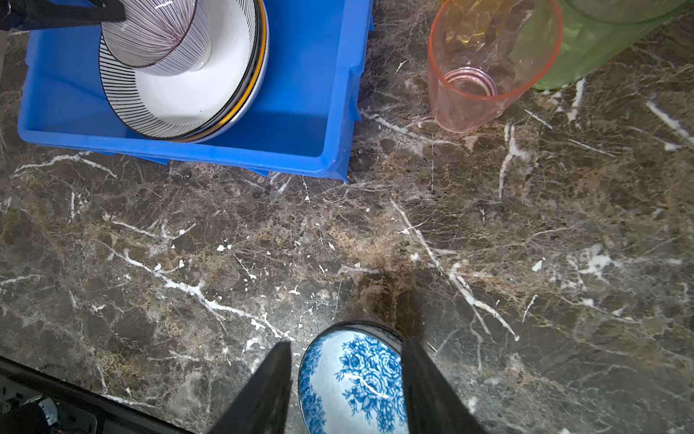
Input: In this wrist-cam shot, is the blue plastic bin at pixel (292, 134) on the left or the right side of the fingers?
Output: left
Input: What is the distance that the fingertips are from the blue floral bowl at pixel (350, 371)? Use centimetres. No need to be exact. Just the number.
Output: 17
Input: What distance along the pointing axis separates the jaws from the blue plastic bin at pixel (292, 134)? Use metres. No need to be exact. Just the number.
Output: 0.24
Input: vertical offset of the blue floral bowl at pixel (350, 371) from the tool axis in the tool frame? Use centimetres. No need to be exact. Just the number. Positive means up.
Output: -15
